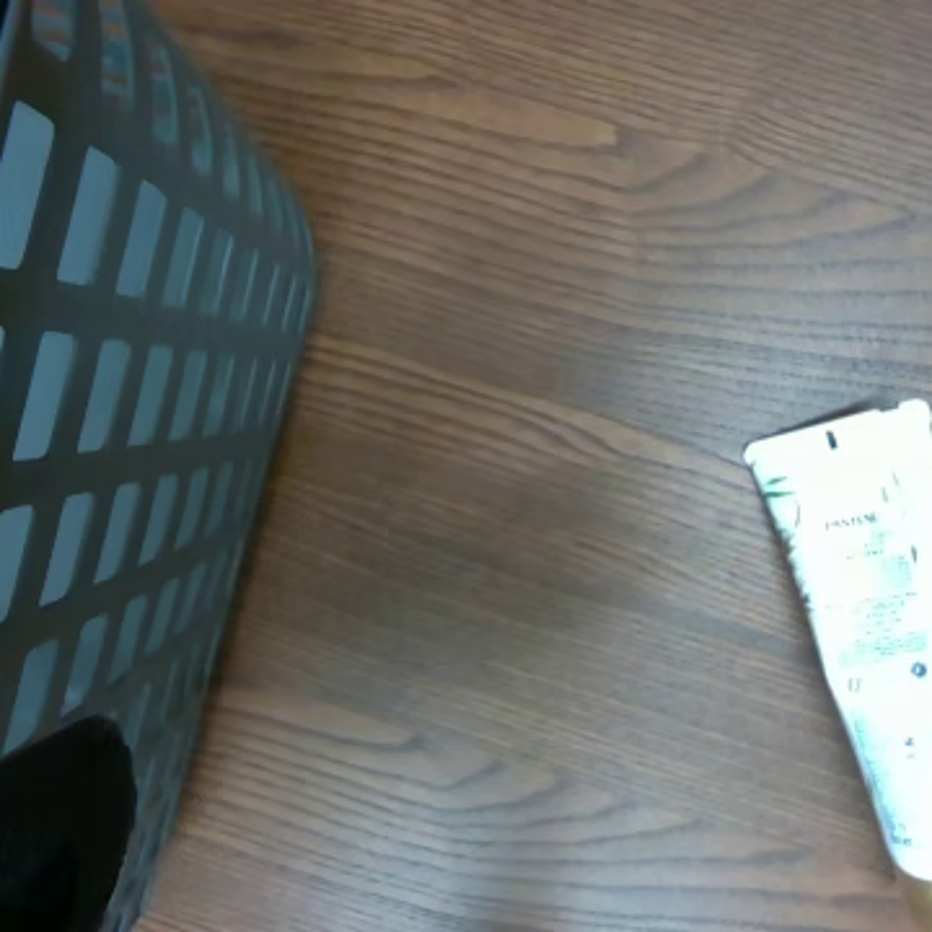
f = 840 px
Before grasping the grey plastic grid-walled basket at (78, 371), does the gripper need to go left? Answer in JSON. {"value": true}
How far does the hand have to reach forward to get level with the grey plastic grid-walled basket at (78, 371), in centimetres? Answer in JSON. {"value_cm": 9.6}
